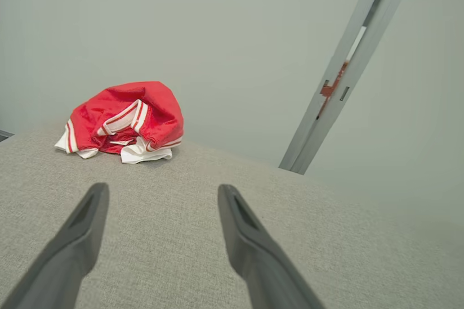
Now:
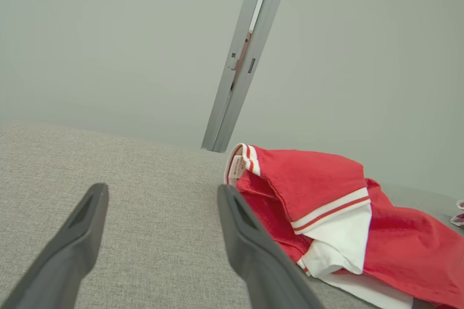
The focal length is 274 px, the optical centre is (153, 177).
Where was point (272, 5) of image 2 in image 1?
[375, 36]
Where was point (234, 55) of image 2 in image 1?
[327, 82]
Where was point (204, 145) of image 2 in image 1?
[282, 165]
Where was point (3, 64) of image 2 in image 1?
[106, 72]
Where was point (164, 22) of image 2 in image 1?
[260, 45]
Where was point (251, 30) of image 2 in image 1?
[348, 60]
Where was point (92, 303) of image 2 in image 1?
[208, 282]
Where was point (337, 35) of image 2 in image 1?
[442, 71]
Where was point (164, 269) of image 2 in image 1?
hidden
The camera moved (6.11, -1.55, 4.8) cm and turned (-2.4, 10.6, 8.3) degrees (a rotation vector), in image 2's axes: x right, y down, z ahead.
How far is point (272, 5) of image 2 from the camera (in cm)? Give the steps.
Same point in image 1: (375, 36)
Lens distortion: too large to triangulate
Estimated depth: about 60.8 cm
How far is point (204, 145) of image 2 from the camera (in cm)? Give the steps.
Same point in image 1: (282, 165)
Lens distortion: small
With the camera's turn undone = (282, 165) rotated by (2.4, -10.6, -8.3) degrees = (221, 141)
Shift in x = 221 - 204 = 17 px
Pixels from centre = 221 - 153 = 68 px
Depth = (focal length * move right - pixels from centre * move ahead) / shift = (274 * 6.11 - 68 * 4.8) / 17 = (1674.14 - 326.4) / 17 = 1347.74 / 17 = 79.3 cm
